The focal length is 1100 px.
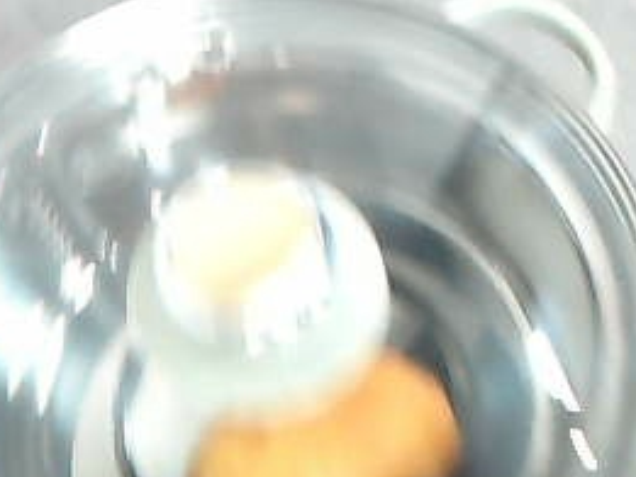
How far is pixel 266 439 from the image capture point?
1.189 ft

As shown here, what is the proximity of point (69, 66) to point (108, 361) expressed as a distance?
118 mm

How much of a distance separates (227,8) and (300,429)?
14.0cm

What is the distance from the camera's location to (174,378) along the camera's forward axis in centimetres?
29.8

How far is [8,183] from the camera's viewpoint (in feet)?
1.202

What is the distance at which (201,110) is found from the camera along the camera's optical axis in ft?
1.269

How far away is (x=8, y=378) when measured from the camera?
385 mm

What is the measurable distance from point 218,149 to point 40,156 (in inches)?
2.43

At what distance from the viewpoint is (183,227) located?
28.7 centimetres

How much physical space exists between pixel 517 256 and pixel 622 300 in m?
0.078

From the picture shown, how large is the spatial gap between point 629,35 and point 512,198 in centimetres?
18.3

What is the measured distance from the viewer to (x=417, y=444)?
379 millimetres

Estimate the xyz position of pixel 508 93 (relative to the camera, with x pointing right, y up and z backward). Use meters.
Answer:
(0.062, 0.047, -0.364)

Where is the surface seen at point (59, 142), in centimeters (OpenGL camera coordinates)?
(-8.4, 3.1, -37.2)

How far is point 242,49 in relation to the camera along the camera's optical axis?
379mm

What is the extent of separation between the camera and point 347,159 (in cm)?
41.0

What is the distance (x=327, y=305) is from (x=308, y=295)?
1.4 cm

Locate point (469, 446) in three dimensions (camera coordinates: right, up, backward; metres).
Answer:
(0.058, -0.081, -0.420)
